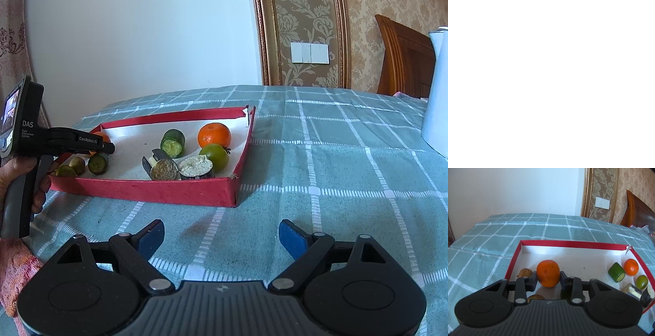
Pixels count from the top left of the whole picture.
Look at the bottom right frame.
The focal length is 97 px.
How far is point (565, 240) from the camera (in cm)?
28.9
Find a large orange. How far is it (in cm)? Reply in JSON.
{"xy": [548, 273], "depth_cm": 12.3}
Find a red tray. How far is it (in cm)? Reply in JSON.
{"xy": [572, 242], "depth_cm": 21.4}
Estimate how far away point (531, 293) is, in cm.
14.1
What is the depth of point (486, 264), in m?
0.185
